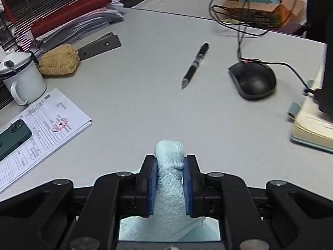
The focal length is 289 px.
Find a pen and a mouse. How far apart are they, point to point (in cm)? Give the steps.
Pen: at (194, 65), depth: about 53.0 cm
Mouse: at (252, 79), depth: about 42.2 cm
Gap across the image: about 8.4 cm
Depth gap = 53.0 - 42.2 = 10.8 cm
Straight-line distance = sqrt(gap across the image^2 + depth gap^2) = sqrt(8.4^2 + 10.8^2) = 13.7 cm
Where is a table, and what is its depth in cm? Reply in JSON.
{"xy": [133, 94], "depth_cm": 52.8}
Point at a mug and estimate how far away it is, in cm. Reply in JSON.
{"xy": [23, 80], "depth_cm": 60.2}
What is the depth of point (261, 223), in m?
0.066
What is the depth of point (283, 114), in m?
0.376
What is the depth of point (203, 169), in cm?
34.5
